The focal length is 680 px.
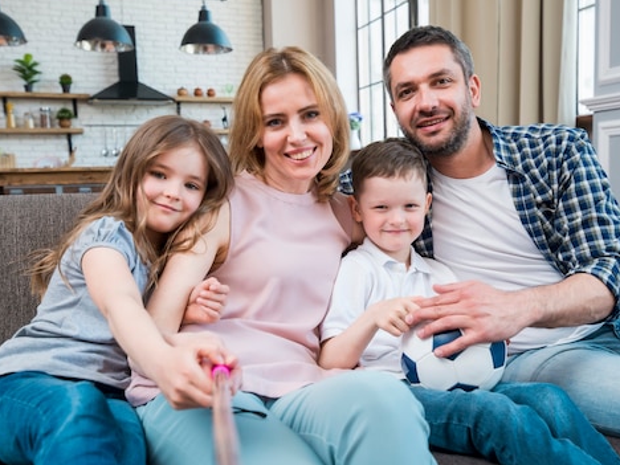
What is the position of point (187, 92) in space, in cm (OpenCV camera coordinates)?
(-129, -148, 723)

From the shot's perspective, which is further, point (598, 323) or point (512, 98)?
point (512, 98)

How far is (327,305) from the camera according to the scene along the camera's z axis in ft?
4.33

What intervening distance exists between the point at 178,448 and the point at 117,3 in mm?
6903

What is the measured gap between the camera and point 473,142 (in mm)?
1569

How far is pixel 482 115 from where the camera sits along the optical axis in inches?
160

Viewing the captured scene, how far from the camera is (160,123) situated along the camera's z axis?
1277 mm

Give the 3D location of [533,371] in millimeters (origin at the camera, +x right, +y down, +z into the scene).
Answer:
(445, 277, 1325)

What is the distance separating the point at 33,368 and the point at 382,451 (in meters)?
0.61

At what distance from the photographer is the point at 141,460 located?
0.94m

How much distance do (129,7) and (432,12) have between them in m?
3.77

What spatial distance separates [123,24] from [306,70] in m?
6.33

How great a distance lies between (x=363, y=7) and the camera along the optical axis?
6478 mm

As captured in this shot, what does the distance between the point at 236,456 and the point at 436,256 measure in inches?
45.6

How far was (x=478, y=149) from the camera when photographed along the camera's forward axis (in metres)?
1.59

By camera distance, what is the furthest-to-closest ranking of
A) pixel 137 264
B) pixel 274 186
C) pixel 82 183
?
pixel 82 183 → pixel 274 186 → pixel 137 264

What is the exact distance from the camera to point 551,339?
1413 millimetres

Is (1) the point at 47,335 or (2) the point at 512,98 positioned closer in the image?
(1) the point at 47,335

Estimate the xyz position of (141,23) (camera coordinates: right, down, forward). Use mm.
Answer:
(-1750, -2173, 7132)

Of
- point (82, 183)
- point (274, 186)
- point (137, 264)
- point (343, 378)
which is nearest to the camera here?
point (343, 378)

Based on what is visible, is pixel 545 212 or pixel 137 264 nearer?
pixel 137 264

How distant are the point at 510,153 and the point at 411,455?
2.87ft

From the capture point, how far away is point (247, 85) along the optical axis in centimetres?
134
